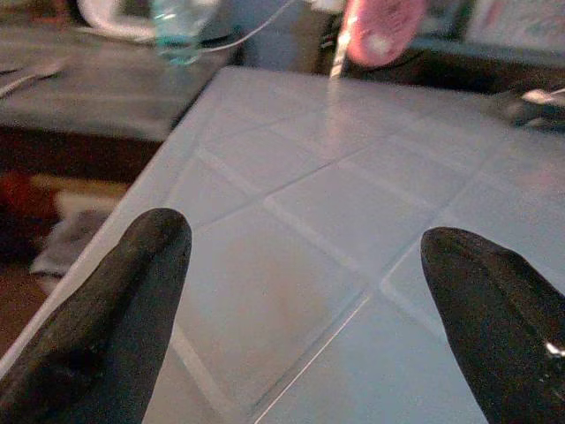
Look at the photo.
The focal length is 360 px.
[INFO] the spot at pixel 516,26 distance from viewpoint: 62 cm
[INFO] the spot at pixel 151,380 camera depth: 7 cm
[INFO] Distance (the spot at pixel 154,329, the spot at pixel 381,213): 23 cm
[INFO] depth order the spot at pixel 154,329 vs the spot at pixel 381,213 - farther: The spot at pixel 381,213
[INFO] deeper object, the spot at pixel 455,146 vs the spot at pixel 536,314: The spot at pixel 455,146
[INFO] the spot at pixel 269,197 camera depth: 28 cm
